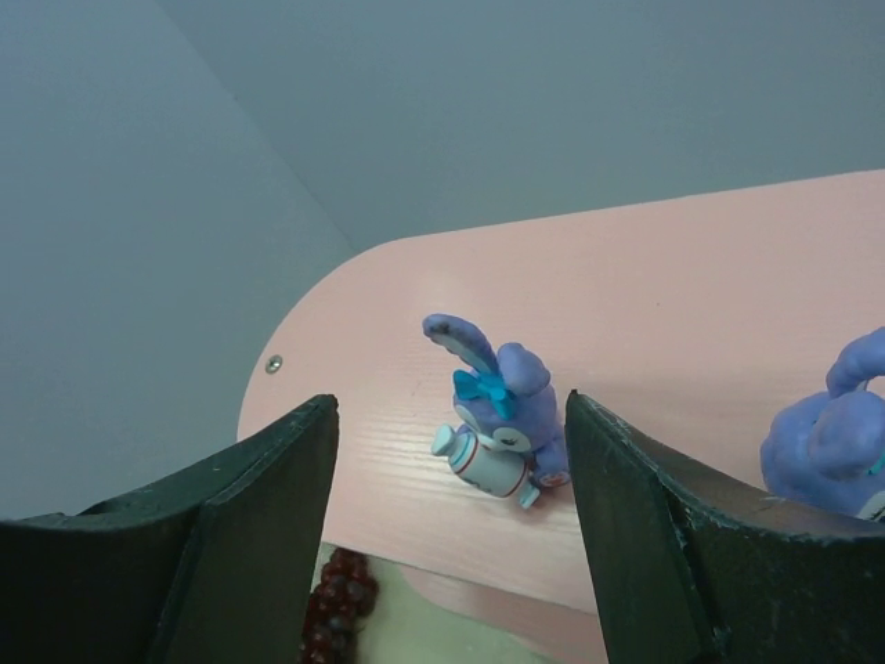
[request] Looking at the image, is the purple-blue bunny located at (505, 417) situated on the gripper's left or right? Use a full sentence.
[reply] From the hand's current position, the purple-blue bunny located at (505, 417) is to the right.
